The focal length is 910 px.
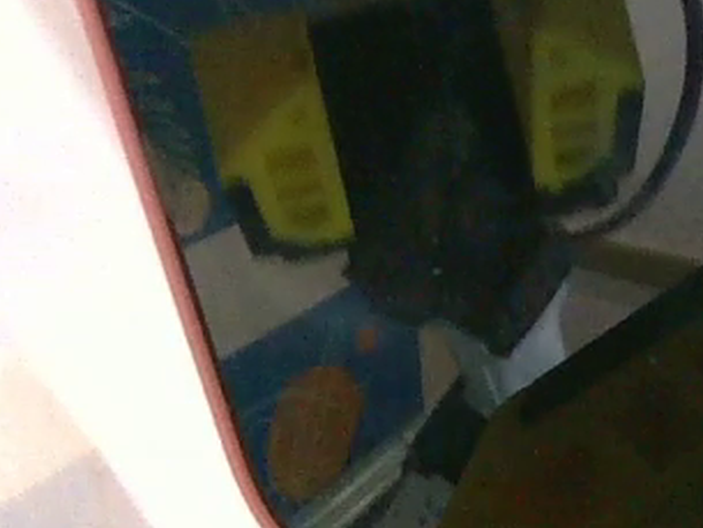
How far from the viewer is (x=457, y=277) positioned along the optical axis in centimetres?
6.8

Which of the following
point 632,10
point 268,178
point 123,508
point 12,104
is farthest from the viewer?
point 123,508

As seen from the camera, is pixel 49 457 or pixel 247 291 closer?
pixel 247 291

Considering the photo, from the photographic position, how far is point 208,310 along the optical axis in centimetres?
8.4

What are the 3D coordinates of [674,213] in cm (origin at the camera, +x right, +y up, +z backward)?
(2.1, 0.3, -5.7)

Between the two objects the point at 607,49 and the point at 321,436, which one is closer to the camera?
the point at 607,49

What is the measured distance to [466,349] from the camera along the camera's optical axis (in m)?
0.069

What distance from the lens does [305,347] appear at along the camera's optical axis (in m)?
0.078

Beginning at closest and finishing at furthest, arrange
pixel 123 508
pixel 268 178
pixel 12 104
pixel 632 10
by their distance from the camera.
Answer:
pixel 632 10
pixel 268 178
pixel 12 104
pixel 123 508

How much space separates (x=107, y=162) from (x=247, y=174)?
32 mm

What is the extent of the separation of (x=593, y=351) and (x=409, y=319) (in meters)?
0.015

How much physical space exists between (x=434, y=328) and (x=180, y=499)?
63 millimetres

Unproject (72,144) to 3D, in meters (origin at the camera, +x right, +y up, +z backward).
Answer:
(-0.031, 0.013, -0.106)

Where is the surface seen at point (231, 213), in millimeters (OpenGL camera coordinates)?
(-10, 4, -78)

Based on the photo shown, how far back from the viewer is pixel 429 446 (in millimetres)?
73

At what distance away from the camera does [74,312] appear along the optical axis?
0.119 metres

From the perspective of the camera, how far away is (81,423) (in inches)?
5.09

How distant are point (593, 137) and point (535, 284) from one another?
0.011 m

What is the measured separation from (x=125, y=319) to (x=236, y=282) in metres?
0.036

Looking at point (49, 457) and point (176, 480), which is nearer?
point (176, 480)

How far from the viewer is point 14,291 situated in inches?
5.00

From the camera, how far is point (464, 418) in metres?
0.071

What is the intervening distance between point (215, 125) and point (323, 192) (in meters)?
0.011
